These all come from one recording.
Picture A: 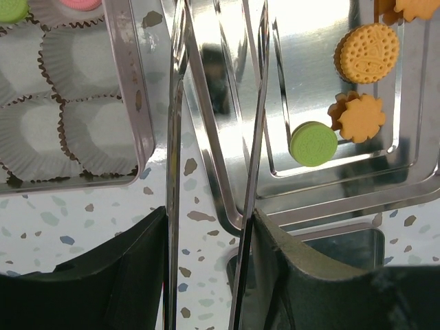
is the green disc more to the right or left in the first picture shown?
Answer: right
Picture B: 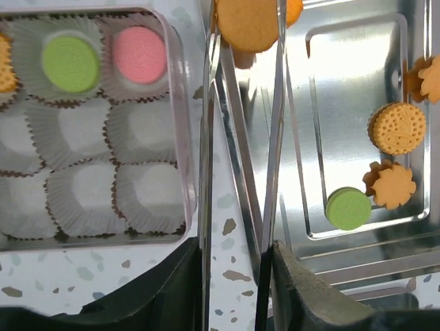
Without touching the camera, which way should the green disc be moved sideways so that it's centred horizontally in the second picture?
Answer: right
